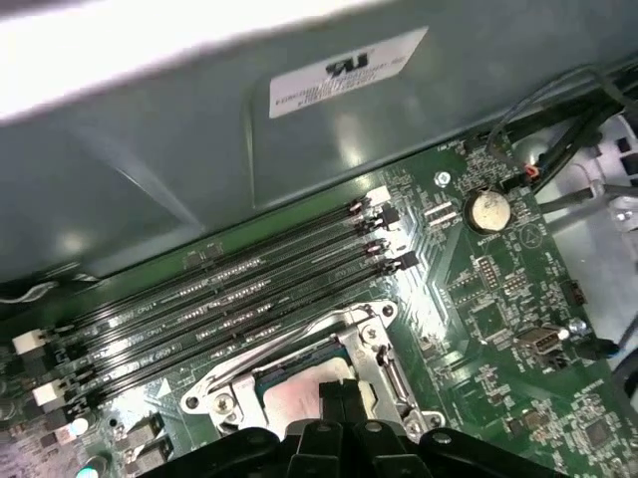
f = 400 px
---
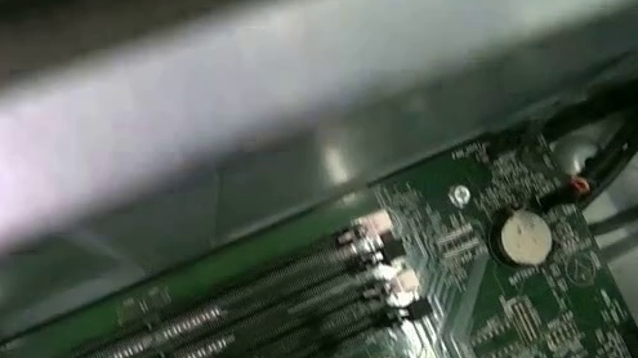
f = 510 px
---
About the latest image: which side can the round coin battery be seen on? right
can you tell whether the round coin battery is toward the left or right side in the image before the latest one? right
